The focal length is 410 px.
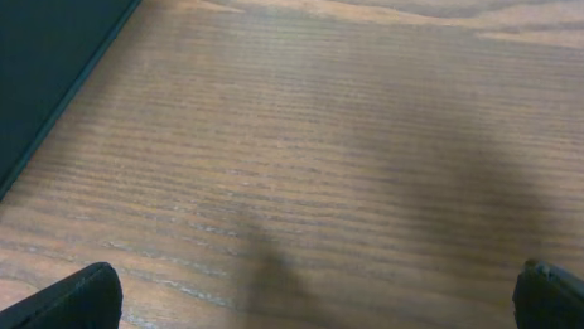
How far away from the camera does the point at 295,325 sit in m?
0.153

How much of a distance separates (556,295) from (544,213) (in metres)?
0.107

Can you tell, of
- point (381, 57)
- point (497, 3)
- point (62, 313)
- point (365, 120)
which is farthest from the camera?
point (497, 3)

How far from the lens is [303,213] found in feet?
0.574

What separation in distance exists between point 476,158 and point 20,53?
203 mm

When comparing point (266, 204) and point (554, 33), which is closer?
point (266, 204)

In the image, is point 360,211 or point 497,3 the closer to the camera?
point 360,211

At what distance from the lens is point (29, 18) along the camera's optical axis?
0.172 m

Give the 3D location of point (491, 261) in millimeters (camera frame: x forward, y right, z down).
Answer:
(161, 80, 39)

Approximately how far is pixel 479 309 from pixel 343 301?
0.167 feet

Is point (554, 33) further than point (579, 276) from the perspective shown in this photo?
Yes

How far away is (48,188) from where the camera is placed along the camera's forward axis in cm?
18.6

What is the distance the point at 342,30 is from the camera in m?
0.232

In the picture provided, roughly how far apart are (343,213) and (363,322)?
43mm

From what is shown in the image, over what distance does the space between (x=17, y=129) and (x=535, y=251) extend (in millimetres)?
225

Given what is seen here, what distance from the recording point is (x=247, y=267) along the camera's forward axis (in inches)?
6.47

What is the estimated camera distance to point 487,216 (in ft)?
0.558

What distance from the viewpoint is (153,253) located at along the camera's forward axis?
0.169m

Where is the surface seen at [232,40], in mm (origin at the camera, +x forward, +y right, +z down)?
(230, -33, -70)

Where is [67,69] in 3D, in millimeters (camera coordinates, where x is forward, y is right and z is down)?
(203, -109, -46)

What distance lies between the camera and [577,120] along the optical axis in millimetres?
193

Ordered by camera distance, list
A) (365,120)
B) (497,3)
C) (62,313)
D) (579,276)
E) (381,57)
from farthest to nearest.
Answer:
(497,3) > (381,57) > (365,120) > (579,276) > (62,313)

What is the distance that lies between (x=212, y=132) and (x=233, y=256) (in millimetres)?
62
